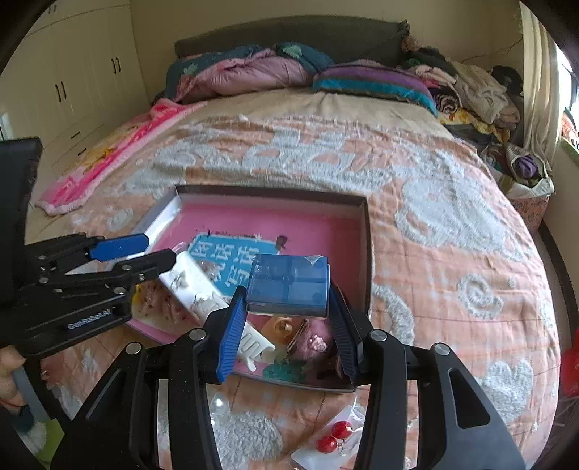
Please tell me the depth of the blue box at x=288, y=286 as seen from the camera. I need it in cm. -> It's 10.3 cm away.
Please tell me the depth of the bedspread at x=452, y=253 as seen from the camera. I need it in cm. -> It's 23.7 cm away.
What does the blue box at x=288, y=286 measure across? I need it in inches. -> Close to 1.5 in.
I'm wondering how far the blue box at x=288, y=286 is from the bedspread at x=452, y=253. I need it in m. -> They're about 0.258 m apart.
